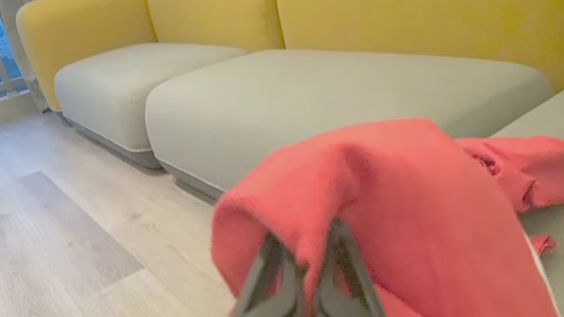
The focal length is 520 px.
Q: Pick the nearer of the point at [103, 106] and the point at [88, 306]. Reply in plain English.
A: The point at [88, 306].
Q: The point at [133, 22] or the point at [141, 316], farther from camera? Reply in plain English.
A: Probably the point at [133, 22].
Q: What's the camera depth reading for the point at [58, 161], in meters? Reply in plain English.
A: About 2.39m.
Q: Of the point at [294, 52] and the point at [543, 82], which is a longer way from the camera? Reply in plain English.
A: Probably the point at [294, 52].
Q: Distance from the point at [133, 22] to the point at [88, 306], in meters? Reply in plain English.
A: About 1.96m.
